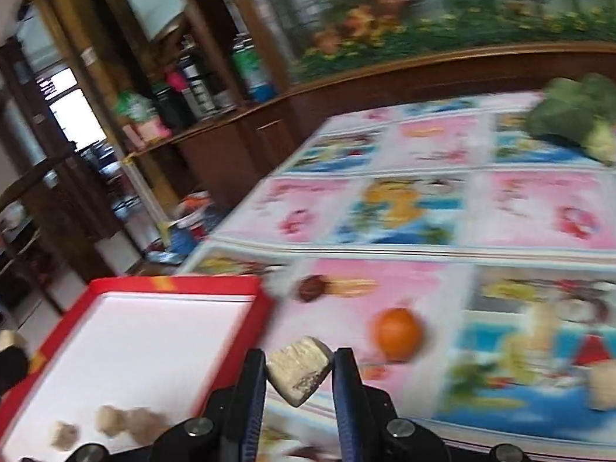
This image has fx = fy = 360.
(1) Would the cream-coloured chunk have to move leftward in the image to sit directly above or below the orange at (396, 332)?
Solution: no
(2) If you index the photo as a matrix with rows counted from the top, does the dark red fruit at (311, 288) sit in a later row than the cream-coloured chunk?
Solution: no
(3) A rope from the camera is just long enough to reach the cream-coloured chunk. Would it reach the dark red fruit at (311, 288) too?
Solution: no
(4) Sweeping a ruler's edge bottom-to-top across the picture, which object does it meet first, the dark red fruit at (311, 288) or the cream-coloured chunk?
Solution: the cream-coloured chunk
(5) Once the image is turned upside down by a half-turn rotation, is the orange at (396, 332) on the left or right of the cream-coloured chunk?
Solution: left
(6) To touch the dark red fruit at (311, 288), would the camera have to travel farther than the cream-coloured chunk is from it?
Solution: yes
